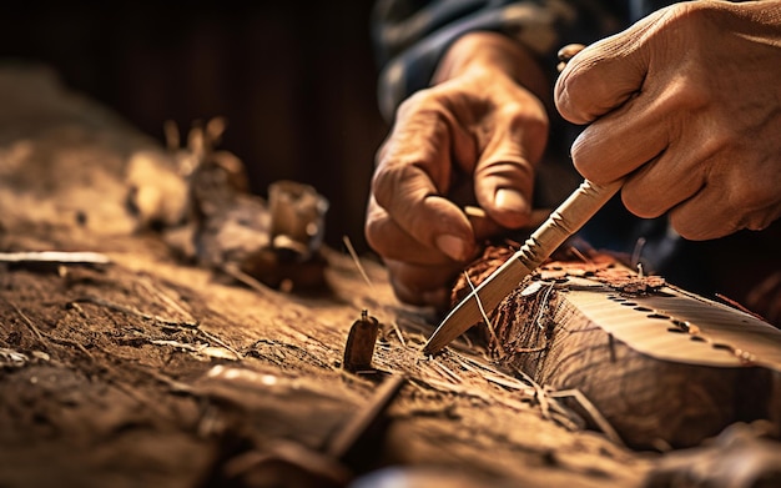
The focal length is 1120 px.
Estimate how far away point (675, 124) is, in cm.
54.0
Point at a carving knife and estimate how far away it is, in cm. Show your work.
Position in the image: (523, 260)
Opposite edges: (423, 352), (623, 180)
Apparent size = √((623 - 423)² + (352 - 180)²) = 264 px
Actual size ≈ 12.8 cm
Depth = focal length · actual size / apparent size = 1120 · 12.8 / 264 = 54.3 cm
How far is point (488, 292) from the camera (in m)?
0.544
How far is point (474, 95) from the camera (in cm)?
68.8
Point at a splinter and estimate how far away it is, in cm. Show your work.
Position in the image: (361, 343)
Opposite edges: (353, 372), (367, 311)
Apparent size = √((367 - 353)² + (372 - 311)²) = 63 px
Actual size ≈ 2.9 cm
Depth = focal length · actual size / apparent size = 1120 · 2.9 / 63 = 51.6 cm
